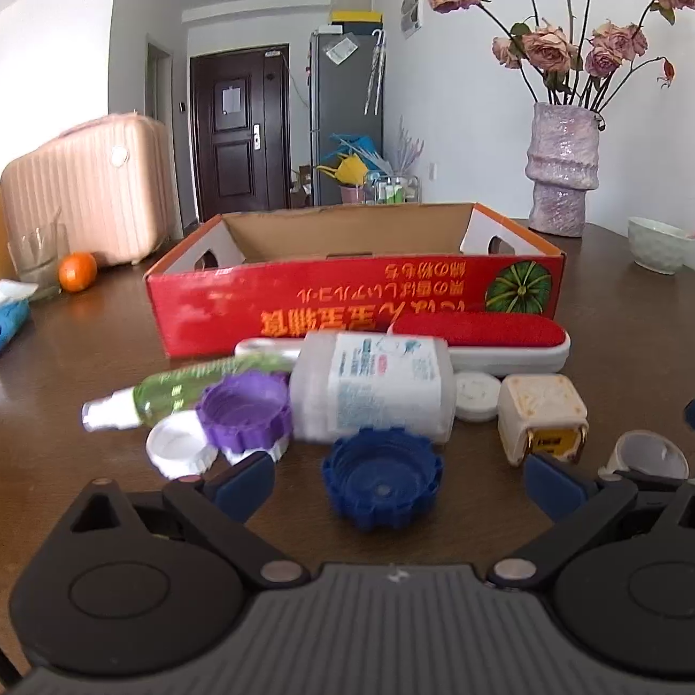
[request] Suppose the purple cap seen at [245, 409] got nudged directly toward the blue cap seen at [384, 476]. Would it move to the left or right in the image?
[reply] Right.
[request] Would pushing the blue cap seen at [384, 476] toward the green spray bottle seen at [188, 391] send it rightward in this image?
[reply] No.
